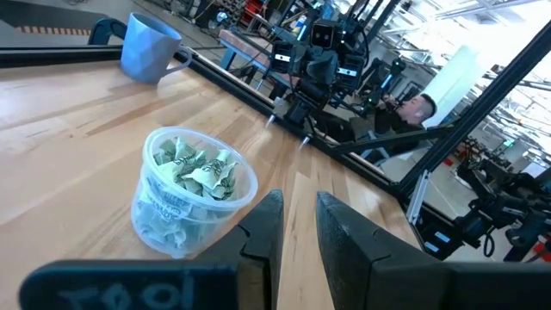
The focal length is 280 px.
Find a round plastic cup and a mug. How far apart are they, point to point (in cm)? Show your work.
Round plastic cup: at (170, 211), depth ≈ 21.0 cm
Mug: at (151, 39), depth ≈ 46.9 cm
Difference in the image plane ≈ 27.5 cm
Depth difference = 46.9 - 21.0 = 25.9 cm
Straight-line distance = √(difference in the image plane² + depth difference²) = √(27.5² + 25.9²) = 37.8 cm
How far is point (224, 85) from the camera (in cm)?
75.1
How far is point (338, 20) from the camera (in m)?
0.572
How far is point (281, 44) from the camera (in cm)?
57.6
